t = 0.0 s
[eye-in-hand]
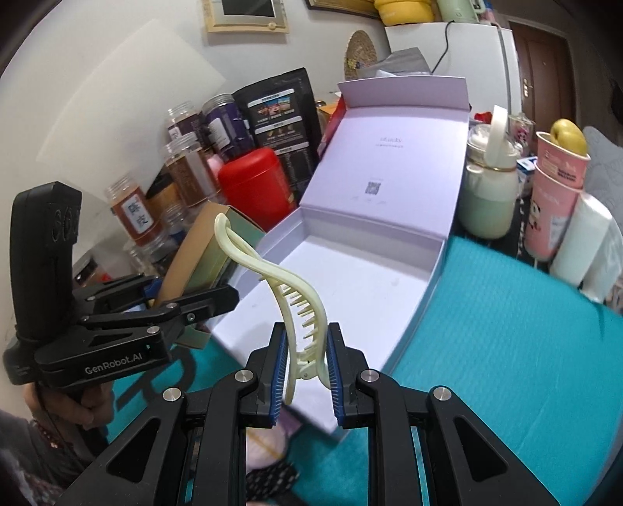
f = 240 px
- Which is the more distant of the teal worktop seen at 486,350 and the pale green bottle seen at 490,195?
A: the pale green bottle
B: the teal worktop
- A: the pale green bottle
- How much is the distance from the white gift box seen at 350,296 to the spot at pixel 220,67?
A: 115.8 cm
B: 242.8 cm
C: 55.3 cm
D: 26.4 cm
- C: 55.3 cm
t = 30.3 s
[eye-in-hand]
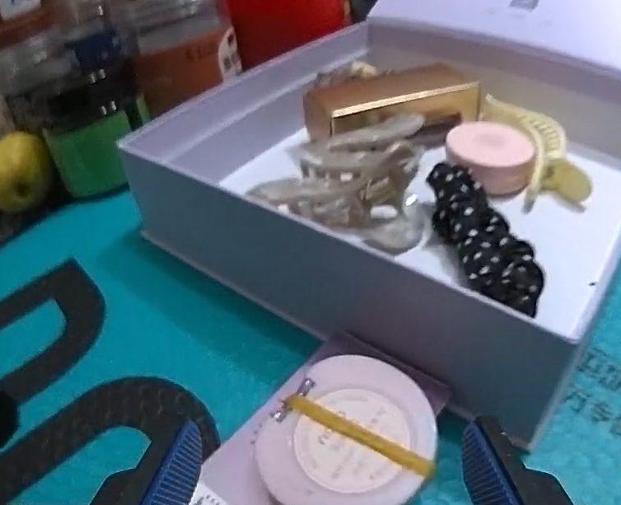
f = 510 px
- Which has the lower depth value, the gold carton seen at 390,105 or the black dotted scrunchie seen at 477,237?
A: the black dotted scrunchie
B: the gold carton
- A: the black dotted scrunchie
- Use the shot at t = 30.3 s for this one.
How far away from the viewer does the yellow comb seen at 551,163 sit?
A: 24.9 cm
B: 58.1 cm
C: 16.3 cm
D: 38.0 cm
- A: 24.9 cm
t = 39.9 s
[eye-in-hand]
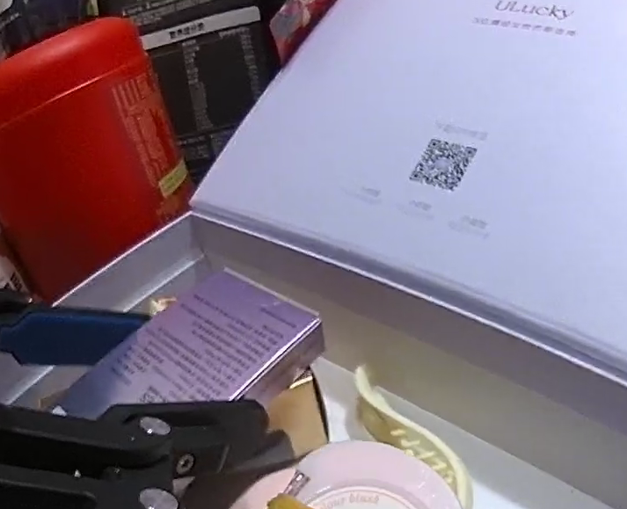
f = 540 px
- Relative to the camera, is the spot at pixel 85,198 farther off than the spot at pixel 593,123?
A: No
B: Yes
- B: Yes
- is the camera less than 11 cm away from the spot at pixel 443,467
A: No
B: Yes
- A: No
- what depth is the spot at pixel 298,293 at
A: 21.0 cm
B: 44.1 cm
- A: 21.0 cm
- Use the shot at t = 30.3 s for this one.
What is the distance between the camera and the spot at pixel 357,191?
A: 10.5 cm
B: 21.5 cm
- B: 21.5 cm
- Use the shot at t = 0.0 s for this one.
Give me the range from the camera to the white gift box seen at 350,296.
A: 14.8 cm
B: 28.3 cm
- B: 28.3 cm
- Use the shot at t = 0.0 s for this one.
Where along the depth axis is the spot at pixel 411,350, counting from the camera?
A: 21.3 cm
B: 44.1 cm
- A: 21.3 cm
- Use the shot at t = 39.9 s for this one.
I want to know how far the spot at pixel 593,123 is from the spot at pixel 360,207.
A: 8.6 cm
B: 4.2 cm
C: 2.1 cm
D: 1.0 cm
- A: 8.6 cm
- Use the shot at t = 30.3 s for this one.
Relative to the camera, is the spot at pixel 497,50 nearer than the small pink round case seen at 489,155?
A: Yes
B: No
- B: No
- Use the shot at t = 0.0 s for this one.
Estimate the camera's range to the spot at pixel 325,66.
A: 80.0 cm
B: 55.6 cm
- B: 55.6 cm
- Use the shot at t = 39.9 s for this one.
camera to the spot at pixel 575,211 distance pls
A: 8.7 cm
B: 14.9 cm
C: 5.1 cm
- B: 14.9 cm
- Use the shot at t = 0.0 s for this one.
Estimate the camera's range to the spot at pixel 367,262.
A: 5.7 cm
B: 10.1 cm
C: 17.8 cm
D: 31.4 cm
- D: 31.4 cm
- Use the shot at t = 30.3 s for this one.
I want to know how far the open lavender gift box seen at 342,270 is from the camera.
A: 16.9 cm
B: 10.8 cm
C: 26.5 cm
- A: 16.9 cm
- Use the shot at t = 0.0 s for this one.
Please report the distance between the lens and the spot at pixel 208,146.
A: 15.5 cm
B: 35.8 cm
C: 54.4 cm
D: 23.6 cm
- B: 35.8 cm
